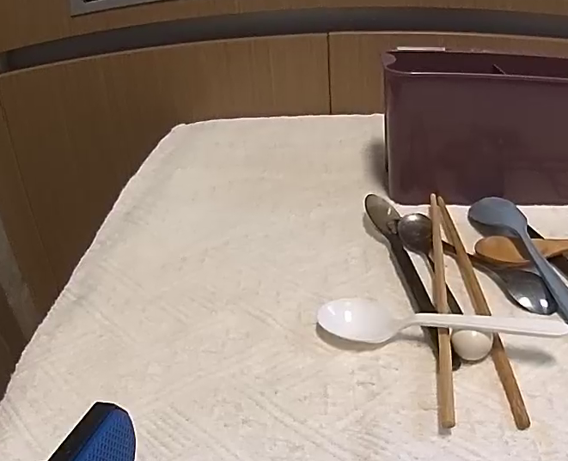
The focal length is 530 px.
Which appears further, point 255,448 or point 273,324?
point 273,324

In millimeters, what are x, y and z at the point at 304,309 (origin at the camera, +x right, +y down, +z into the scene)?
(11, 45, 298)

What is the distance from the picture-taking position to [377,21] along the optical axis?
0.534 metres

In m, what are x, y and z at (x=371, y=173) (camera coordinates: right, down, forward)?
(0.073, -0.048, 0.441)

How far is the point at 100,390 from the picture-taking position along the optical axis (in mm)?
256

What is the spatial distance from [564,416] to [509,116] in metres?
0.216

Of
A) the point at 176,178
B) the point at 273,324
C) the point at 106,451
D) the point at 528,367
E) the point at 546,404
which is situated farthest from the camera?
the point at 176,178

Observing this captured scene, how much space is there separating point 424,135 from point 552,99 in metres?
0.097

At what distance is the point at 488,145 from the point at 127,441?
0.323m

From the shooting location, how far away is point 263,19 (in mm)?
547

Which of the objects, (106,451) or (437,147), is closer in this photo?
(106,451)

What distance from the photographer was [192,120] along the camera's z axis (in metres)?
0.610

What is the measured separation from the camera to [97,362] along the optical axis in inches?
10.77

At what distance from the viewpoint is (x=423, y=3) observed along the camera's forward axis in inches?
19.97

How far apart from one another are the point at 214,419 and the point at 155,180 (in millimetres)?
267

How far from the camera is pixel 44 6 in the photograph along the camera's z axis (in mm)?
553

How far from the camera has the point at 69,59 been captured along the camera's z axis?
0.590 meters

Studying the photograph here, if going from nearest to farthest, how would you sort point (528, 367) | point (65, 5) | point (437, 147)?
point (528, 367) < point (437, 147) < point (65, 5)

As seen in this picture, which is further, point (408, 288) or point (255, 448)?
point (408, 288)

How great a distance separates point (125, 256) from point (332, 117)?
302 mm

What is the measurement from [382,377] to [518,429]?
0.071 m

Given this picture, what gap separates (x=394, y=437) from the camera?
0.215 m

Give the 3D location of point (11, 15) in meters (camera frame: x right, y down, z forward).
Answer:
(-0.348, -0.266, 0.561)
